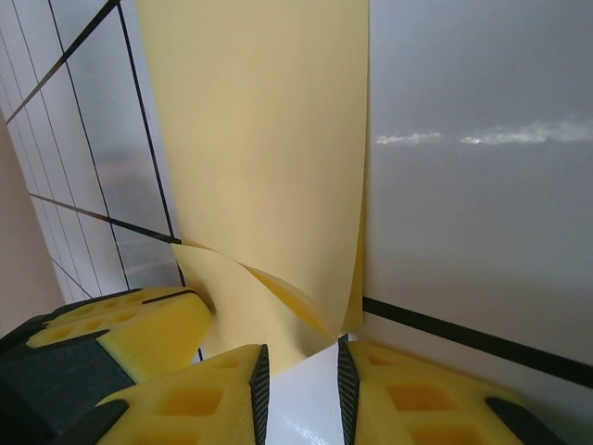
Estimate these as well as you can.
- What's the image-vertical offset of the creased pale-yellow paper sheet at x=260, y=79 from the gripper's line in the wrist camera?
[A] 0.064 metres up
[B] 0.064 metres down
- A
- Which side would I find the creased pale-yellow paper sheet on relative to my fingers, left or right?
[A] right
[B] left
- B
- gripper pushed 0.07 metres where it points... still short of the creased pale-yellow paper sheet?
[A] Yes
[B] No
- B
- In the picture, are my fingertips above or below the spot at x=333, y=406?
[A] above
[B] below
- A
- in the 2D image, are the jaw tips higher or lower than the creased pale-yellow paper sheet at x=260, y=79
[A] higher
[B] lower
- B
